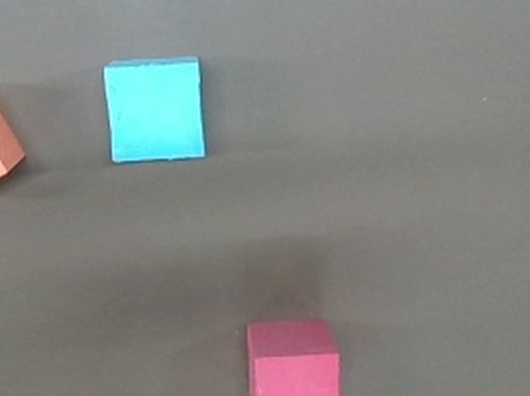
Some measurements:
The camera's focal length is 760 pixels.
Let's figure out how wide the light-blue block located at (150, 93) is. A rough figure will do.
0.06 m

What's the depth of the light-blue block located at (150, 93) in this frame? A rough figure will do.
0.48 m

